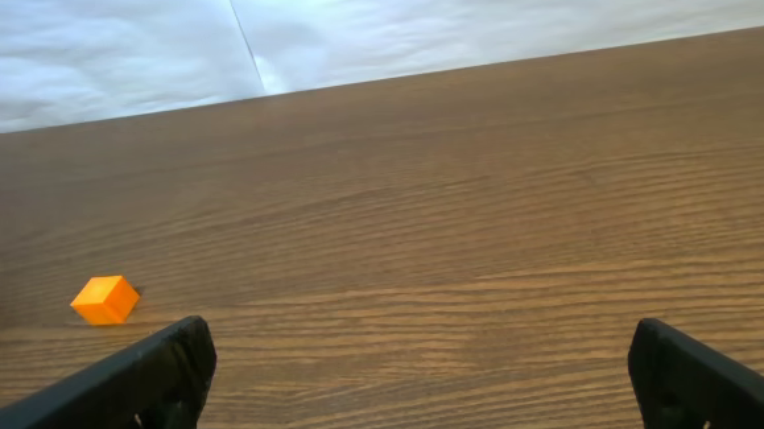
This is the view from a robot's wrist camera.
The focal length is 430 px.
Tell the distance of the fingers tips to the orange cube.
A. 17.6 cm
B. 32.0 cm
B.
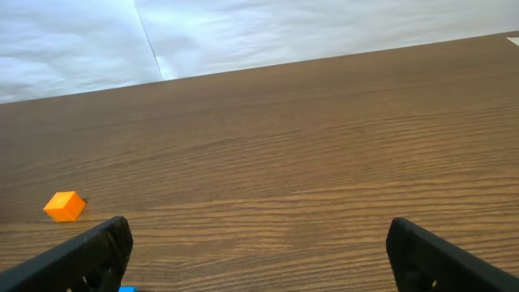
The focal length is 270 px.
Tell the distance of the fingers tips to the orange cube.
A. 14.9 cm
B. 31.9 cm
B.
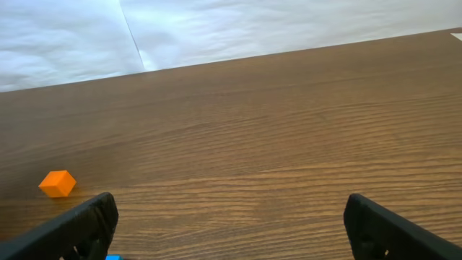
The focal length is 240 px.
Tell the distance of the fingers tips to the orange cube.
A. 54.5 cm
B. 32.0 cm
B.
